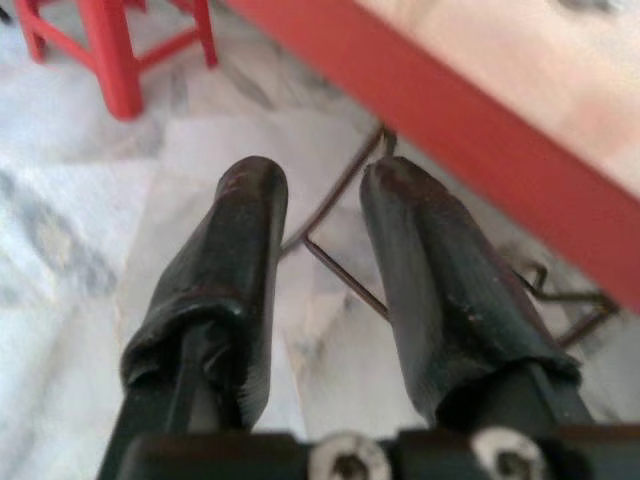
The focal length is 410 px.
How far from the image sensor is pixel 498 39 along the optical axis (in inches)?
3.78

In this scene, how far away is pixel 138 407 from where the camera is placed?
2.54 inches

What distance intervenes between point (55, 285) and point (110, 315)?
119 millimetres

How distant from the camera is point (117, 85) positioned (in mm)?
834

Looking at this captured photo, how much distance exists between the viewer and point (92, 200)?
0.835 m

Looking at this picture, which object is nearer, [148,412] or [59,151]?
[148,412]

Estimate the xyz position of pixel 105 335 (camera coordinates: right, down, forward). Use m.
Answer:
(-0.377, 0.182, 0.714)

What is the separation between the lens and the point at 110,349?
705 mm

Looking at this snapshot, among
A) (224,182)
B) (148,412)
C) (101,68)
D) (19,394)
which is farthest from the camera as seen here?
(101,68)

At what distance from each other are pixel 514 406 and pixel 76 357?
30.96 inches

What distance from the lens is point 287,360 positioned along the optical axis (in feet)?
2.459

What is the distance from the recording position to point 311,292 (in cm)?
82.6

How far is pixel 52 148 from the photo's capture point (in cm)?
87.7

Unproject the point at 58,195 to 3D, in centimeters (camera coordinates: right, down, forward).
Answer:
(-53.2, -7.9, 82.6)

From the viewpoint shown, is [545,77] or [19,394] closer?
[545,77]

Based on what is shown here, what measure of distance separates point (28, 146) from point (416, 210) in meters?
1.036

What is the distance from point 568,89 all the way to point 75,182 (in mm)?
949

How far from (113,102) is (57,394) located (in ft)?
1.948

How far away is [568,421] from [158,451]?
60 mm

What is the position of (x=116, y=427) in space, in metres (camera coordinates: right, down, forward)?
(-0.031, 0.030, 0.062)

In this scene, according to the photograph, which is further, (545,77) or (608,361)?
(608,361)

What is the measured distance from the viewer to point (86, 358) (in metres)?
0.691

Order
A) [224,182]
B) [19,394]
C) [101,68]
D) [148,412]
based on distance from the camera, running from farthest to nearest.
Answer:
[101,68], [19,394], [224,182], [148,412]
